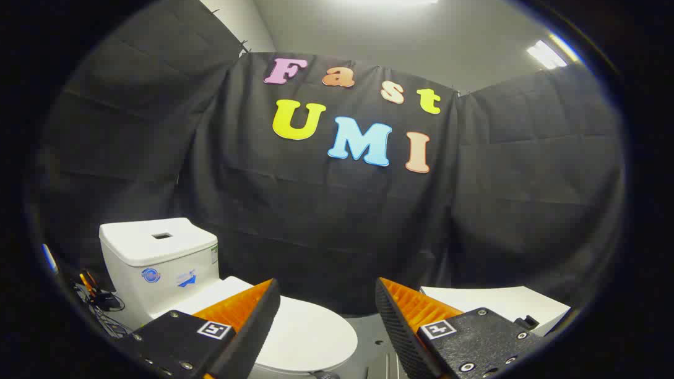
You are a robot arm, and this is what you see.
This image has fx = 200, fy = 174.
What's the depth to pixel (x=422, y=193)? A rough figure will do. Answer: 118 cm
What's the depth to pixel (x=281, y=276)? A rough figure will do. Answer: 106 cm
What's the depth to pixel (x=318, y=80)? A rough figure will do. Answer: 124 cm
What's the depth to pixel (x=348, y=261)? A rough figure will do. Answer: 111 cm
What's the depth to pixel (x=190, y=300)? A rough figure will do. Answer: 35 cm
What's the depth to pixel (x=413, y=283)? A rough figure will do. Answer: 114 cm
